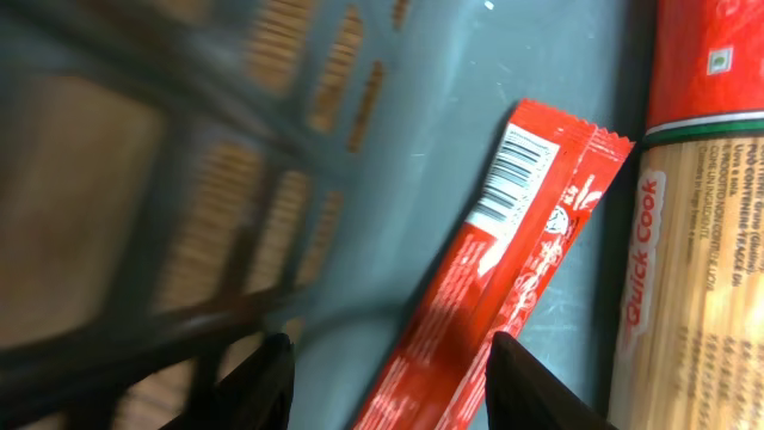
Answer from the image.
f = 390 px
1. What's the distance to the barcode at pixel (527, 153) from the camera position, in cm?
11.1 centimetres
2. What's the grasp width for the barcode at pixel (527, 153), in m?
0.014 metres
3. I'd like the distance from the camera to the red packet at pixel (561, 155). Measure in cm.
10.9 centimetres
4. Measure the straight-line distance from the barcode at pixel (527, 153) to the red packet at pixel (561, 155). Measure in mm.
9 millimetres
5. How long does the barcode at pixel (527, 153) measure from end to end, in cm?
3.0 centimetres
